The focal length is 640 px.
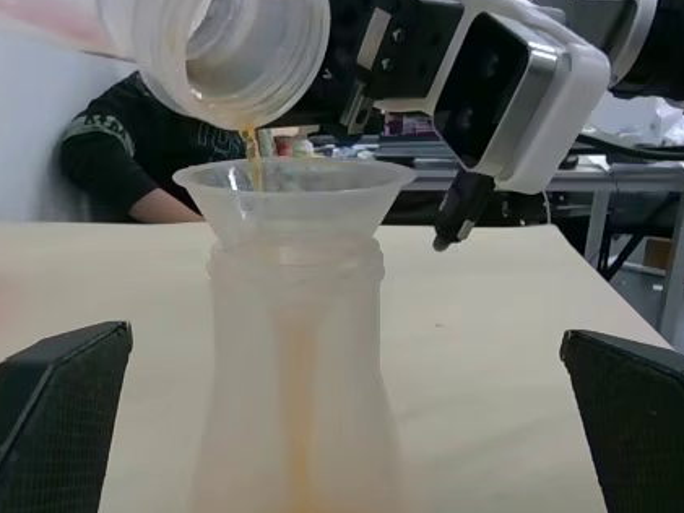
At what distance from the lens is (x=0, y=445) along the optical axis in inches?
2.32

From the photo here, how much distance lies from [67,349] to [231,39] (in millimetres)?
109

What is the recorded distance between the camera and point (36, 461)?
0.063m

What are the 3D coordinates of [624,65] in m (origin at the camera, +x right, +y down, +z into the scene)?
(0.122, -0.082, 0.290)

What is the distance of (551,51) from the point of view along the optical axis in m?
0.187

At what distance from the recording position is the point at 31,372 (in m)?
0.070

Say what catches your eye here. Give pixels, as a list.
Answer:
- thin orange stream (252, 151)
- clear funnel (293, 192)

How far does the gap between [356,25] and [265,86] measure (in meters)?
0.040

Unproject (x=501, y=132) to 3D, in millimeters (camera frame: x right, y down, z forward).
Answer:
(47, -37, 198)

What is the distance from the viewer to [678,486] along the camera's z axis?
71 mm

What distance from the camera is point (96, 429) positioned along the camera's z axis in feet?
0.269

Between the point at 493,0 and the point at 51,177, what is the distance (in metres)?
0.985

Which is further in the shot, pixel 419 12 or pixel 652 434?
pixel 419 12

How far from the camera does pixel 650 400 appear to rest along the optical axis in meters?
0.079

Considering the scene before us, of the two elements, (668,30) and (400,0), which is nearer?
(400,0)

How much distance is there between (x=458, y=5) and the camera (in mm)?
194

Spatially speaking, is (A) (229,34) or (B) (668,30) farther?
(B) (668,30)
